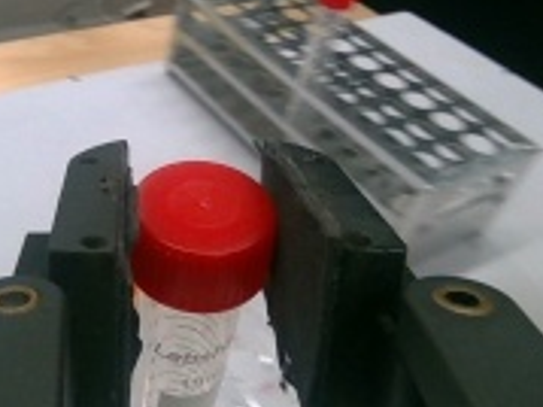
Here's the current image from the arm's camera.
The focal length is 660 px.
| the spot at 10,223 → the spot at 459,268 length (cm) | 27 |
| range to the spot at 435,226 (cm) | 40 |
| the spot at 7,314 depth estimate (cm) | 7 |
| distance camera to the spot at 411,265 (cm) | 42 |
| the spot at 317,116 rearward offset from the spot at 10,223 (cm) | 6 |
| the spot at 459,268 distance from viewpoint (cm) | 44 |
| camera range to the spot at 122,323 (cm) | 8 |
